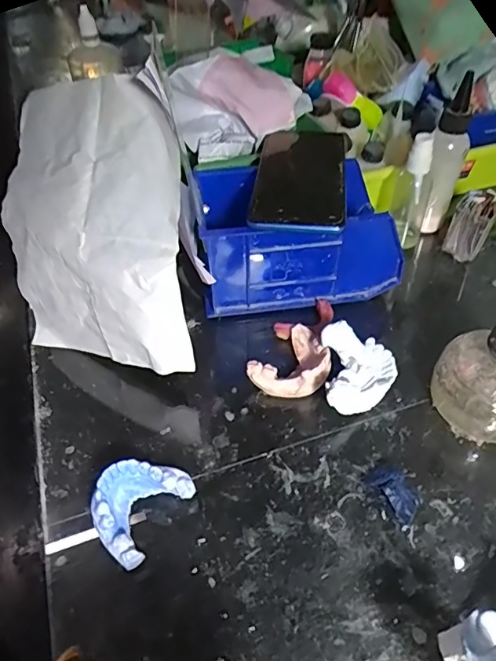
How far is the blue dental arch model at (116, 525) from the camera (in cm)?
30.5
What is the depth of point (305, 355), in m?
0.367
